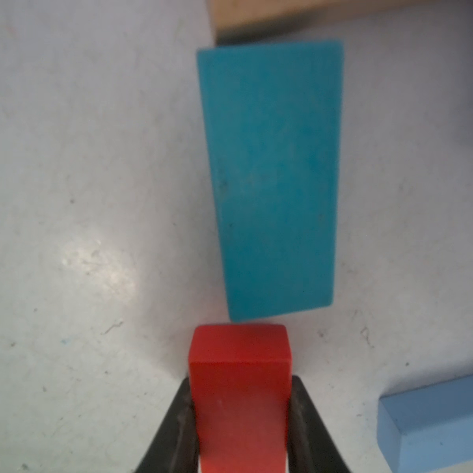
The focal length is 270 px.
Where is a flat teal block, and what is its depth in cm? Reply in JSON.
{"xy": [272, 180], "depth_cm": 6.6}
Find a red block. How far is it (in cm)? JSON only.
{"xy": [239, 360], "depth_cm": 7.9}
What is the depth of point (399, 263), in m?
0.093
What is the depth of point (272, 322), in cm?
9.5
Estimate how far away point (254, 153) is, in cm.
6.4
